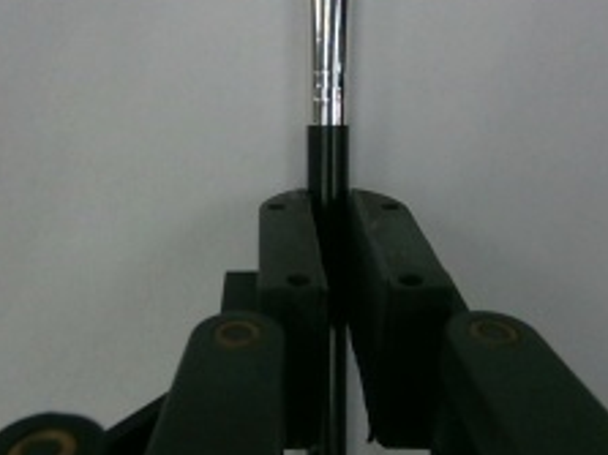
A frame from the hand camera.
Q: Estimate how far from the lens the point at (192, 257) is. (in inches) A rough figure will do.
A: 5
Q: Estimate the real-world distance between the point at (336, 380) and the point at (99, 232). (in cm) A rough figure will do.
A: 5
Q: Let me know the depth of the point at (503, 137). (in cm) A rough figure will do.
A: 11
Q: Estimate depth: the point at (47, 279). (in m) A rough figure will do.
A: 0.11
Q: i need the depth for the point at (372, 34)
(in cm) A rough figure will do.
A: 11
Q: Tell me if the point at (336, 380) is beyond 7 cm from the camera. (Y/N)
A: Y
